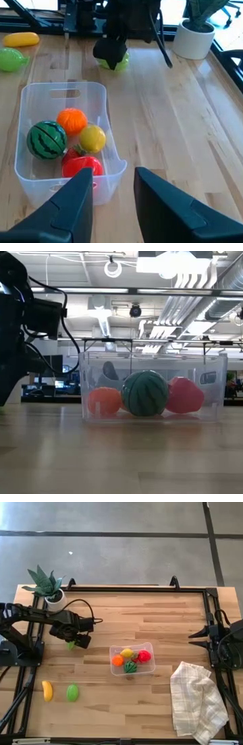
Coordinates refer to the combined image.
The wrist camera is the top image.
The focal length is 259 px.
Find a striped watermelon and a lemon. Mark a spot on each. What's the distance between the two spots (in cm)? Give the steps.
Striped watermelon: pixel (46, 140), depth ~ 38.7 cm
Lemon: pixel (92, 138), depth ~ 40.5 cm
Gap across the image ~ 6.9 cm
Depth gap = 40.5 - 38.7 = 1.8 cm
Distance = sqrt(gap across the image**2 + depth gap**2) = sqrt(6.9**2 + 1.8**2) = 7.1 cm
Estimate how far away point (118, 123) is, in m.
0.492
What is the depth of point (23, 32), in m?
0.675
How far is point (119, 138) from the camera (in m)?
0.464
